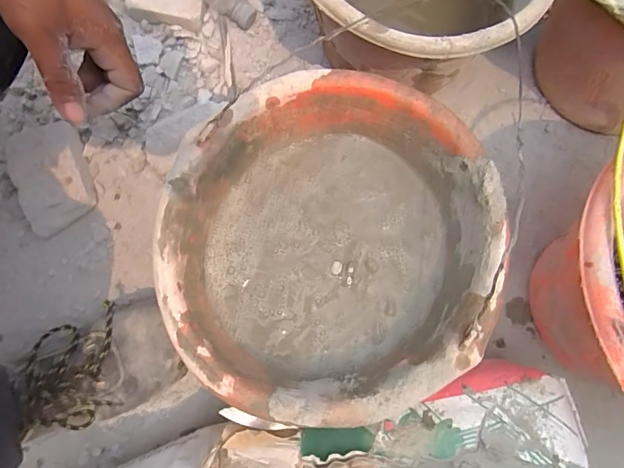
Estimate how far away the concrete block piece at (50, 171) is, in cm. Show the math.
Edge pixels: (25, 127), (64, 228)
True size ~ 13.4 cm
Apparent size = sqrt((64 - 25)**2 + (228 - 127)**2) = 108 px
Focal length ~ 420 px
Distance from the camera = focal length * true size / apparent size = 420 * 13.4 / 108 = 52.1 cm
